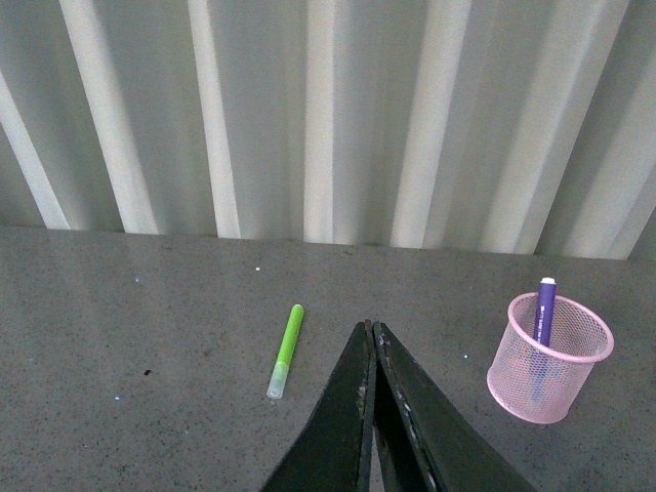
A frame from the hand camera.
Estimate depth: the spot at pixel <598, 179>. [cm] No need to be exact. 63cm
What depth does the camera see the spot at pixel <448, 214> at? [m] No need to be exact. 0.67m
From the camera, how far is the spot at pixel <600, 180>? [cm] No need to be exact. 63cm
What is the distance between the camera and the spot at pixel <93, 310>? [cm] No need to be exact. 52cm
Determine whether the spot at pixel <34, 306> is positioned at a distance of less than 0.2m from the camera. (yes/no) no
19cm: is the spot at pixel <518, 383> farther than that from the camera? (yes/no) yes
